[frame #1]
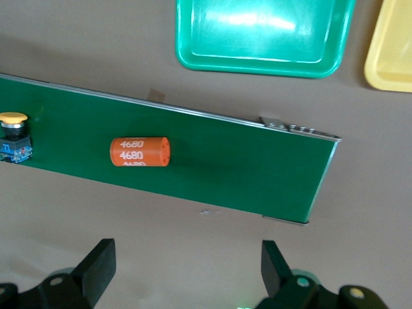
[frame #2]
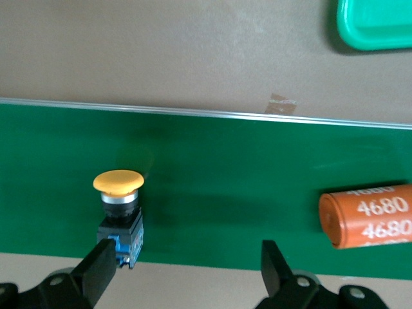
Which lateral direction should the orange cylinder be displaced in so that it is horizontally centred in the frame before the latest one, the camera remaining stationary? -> Right
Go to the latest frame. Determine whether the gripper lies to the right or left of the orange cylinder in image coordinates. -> Left
